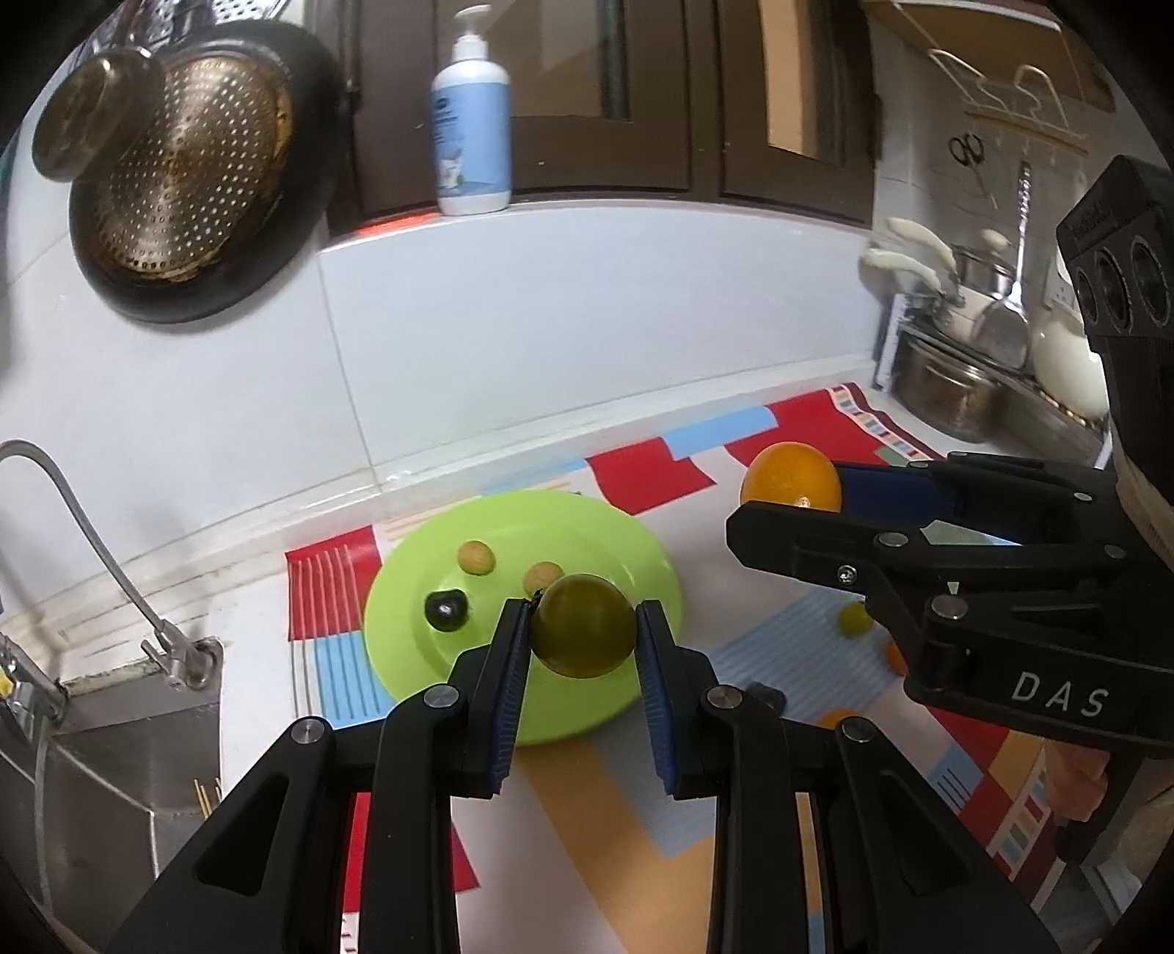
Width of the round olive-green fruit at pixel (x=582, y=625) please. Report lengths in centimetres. 2.7 centimetres.
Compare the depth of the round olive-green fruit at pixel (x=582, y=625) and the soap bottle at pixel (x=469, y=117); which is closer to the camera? The round olive-green fruit.
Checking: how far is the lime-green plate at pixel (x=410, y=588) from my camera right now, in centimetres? 30.6 centimetres.
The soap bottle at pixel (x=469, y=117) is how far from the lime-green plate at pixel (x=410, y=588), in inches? 13.7 inches.
